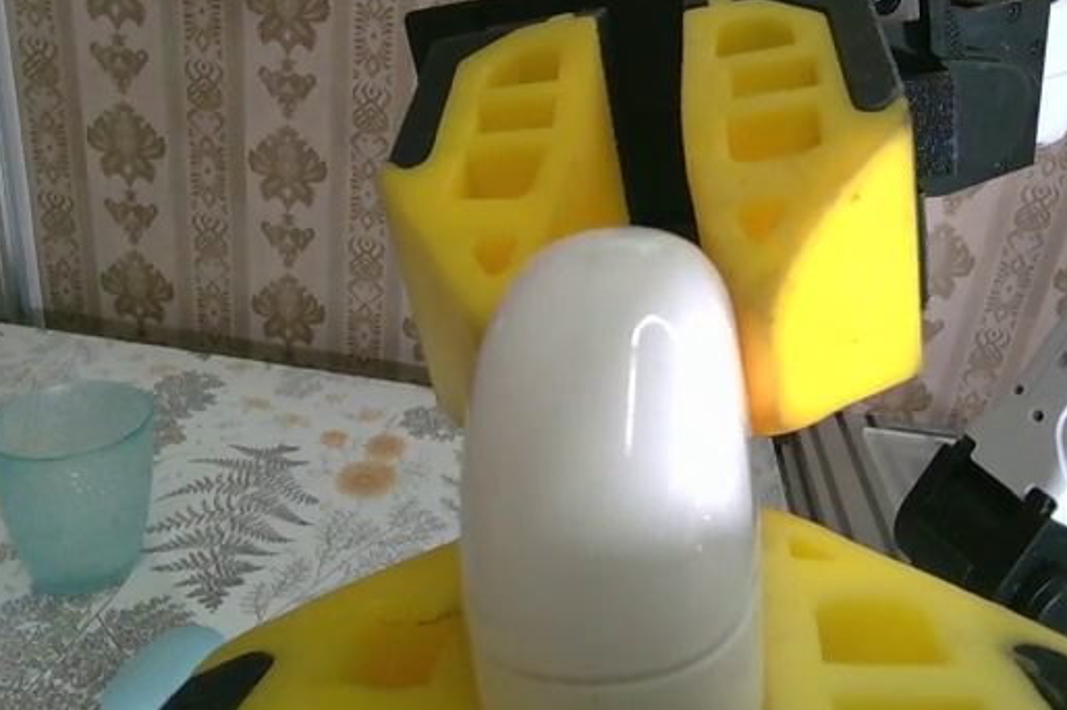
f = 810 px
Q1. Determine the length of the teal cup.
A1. 4.5 inches

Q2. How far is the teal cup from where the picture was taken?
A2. 15.8 inches

